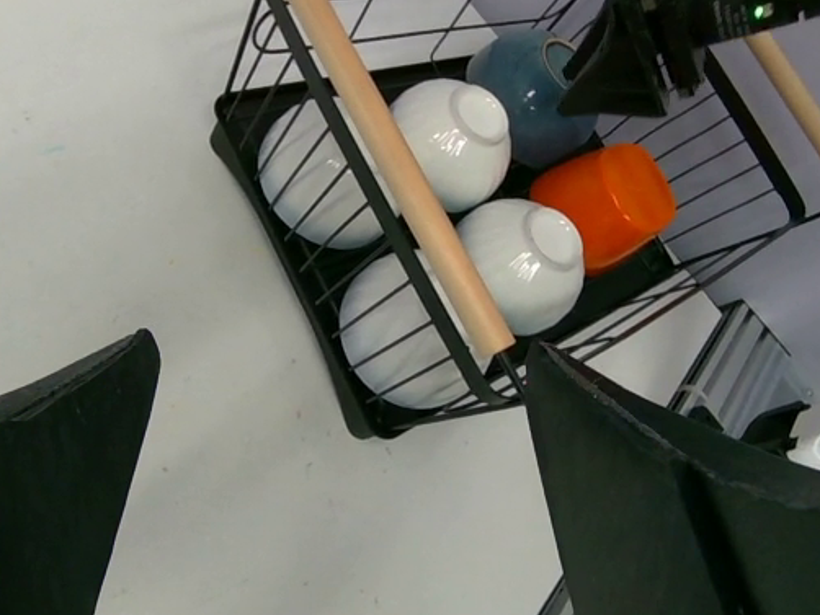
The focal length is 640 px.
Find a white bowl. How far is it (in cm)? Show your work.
Pixel: (453, 123)
Edge pixels: (430, 80), (492, 194)
Apparent size = √((492 − 430)² + (194 − 80)²) = 130 px
Actual size ≈ 10.7 cm
Depth = focal length × actual size / apparent size = 640 × 10.7 / 130 = 52.7 cm
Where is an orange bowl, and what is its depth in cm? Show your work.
Pixel: (613, 191)
Edge pixels: (577, 158), (641, 245)
Apparent size = √((641 − 577)² + (245 − 158)²) = 108 px
Actual size ≈ 9.3 cm
Depth = focal length × actual size / apparent size = 640 × 9.3 / 108 = 55.1 cm
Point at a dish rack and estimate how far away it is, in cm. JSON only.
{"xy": [405, 12], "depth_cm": 70.6}
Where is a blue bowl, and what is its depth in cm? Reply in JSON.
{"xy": [521, 66], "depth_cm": 57.3}
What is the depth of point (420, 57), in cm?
66.9
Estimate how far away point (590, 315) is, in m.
0.62
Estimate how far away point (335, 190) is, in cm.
44.7
